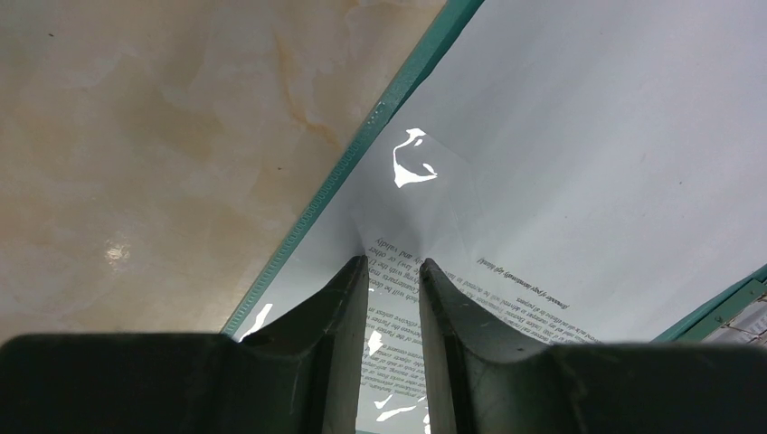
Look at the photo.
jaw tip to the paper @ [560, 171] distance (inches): 3
